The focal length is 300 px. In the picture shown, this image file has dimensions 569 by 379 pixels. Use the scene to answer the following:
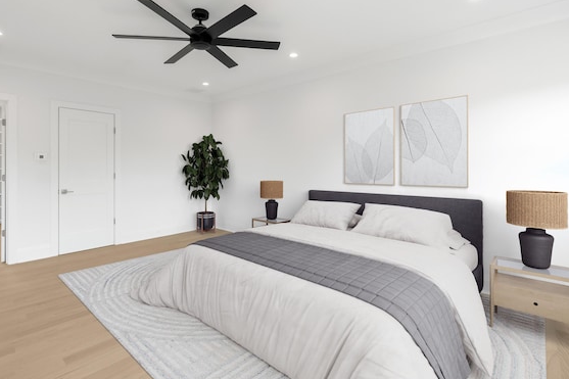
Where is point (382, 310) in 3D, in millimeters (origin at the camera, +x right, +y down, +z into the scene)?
(494, 610, 1552)

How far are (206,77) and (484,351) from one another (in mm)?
4497

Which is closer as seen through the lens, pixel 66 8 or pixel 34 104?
pixel 66 8

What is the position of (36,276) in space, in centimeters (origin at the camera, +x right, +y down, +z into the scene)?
(-288, 100, 330)

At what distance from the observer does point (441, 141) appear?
3.25 m

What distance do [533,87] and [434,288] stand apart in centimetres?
223

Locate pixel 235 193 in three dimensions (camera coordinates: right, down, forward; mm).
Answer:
(-939, 71, 5551)

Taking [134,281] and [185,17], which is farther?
[134,281]

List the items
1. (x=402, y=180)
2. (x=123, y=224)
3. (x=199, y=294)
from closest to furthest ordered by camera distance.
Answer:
(x=199, y=294) < (x=402, y=180) < (x=123, y=224)

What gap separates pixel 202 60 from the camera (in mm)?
3810

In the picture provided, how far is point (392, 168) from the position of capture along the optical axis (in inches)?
142

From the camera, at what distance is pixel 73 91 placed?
4.13m

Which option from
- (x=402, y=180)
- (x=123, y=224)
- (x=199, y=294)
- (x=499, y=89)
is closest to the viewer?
(x=199, y=294)

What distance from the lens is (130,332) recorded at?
7.34 feet

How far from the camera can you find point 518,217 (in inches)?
95.9

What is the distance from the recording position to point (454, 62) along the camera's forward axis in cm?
315

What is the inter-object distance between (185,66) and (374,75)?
8.37 feet

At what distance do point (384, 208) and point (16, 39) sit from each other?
14.4ft

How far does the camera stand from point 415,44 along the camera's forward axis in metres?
3.32

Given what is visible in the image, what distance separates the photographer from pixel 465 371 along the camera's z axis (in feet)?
5.86

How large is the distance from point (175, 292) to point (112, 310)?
0.59 metres

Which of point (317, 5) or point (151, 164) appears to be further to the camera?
point (151, 164)

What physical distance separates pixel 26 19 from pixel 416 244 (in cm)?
420
